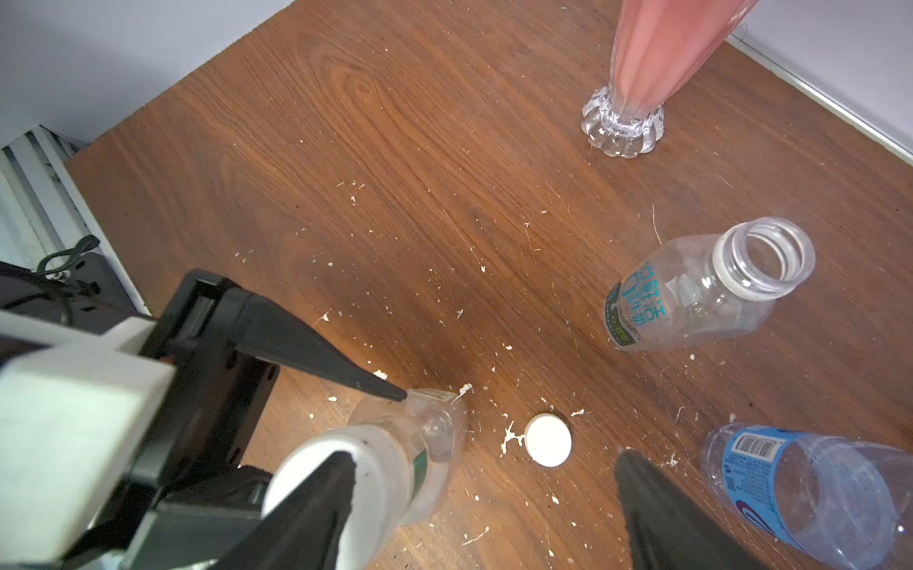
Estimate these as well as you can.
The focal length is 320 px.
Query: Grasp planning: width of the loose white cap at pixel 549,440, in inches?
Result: 1.7 inches
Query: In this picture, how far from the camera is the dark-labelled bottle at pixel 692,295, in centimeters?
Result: 19.4 centimeters
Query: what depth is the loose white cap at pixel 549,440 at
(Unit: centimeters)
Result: 29.0 centimeters
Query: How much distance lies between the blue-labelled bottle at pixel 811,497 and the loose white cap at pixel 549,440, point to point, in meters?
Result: 0.165 meters
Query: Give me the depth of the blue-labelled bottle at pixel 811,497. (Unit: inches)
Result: 6.9 inches
